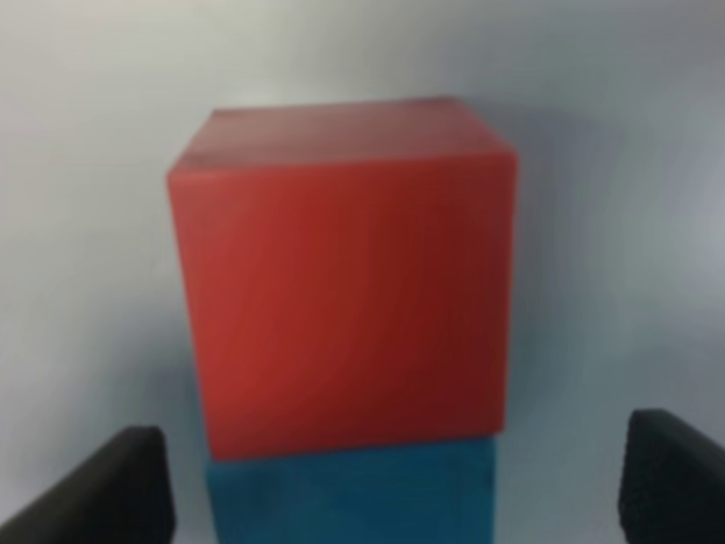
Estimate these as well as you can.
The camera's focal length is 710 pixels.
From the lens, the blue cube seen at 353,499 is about 3.9 inches away.
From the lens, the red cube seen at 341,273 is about 3.5 inches away.
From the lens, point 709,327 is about 5.9 inches away.
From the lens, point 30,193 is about 5.0 inches away.
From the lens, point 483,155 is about 3.3 inches away.
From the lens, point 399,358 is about 3.7 inches away.
